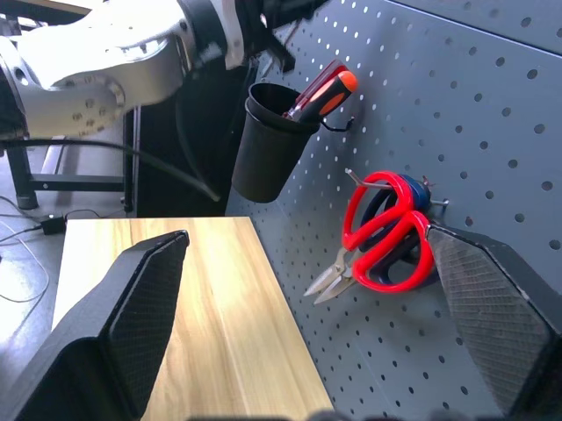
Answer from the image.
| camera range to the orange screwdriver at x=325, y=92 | 0.329 m |
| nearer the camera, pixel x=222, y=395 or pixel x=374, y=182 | pixel x=374, y=182 |
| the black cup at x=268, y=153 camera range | 0.356 m |
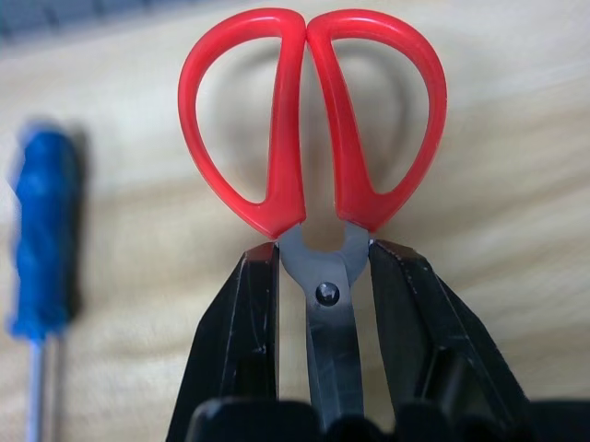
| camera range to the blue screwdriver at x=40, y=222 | 0.134 m |
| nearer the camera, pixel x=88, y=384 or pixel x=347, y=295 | pixel x=347, y=295 |
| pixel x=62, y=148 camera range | 0.148 m |
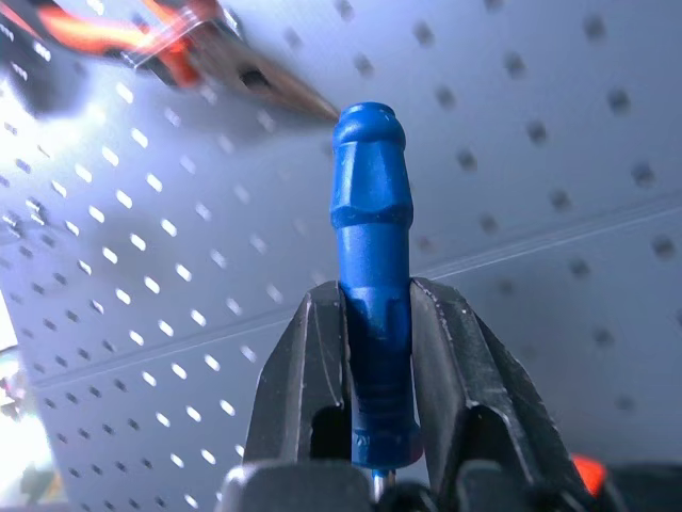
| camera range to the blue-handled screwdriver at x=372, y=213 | 0.095 m |
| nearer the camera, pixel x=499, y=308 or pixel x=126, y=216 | pixel x=499, y=308 |
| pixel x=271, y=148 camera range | 0.181 m |
